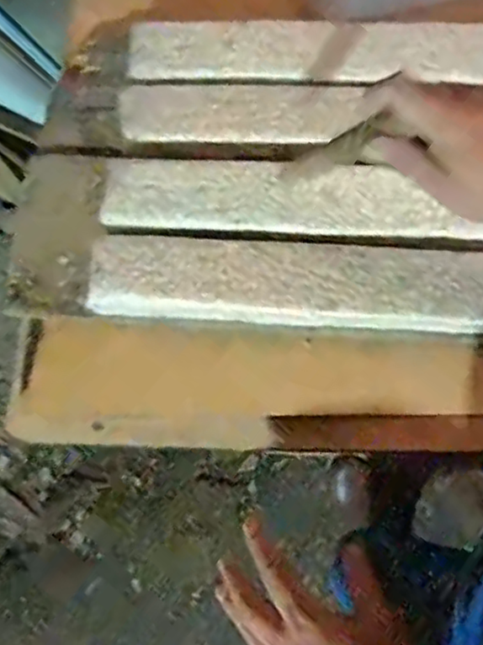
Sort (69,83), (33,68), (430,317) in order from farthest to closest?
1. (33,68)
2. (69,83)
3. (430,317)

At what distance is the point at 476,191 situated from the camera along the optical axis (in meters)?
0.390

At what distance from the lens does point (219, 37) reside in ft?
2.029

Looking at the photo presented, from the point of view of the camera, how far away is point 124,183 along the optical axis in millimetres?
585

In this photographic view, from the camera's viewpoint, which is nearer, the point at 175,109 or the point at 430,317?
the point at 430,317

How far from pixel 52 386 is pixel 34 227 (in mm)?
153

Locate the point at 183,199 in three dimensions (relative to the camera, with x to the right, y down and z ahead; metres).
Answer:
(-0.052, -0.112, 0.569)

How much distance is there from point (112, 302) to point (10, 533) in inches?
46.68

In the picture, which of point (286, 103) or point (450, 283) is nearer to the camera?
point (450, 283)

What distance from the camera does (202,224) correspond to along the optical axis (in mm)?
565

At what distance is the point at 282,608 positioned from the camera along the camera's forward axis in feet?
1.556

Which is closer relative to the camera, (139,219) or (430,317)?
(430,317)

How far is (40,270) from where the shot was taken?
613 millimetres

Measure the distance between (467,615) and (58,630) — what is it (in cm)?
130.1

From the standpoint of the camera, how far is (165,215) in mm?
568

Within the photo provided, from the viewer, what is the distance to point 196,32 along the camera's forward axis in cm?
62.4

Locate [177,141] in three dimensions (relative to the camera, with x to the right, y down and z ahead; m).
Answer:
(-0.061, -0.173, 0.594)

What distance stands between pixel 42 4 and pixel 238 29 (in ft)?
2.184

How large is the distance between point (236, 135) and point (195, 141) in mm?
39

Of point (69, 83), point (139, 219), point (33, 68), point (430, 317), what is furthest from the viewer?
point (33, 68)

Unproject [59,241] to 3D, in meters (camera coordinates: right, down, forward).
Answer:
(-0.174, -0.081, 0.627)

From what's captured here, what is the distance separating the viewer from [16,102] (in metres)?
1.317

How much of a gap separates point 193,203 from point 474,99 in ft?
0.897
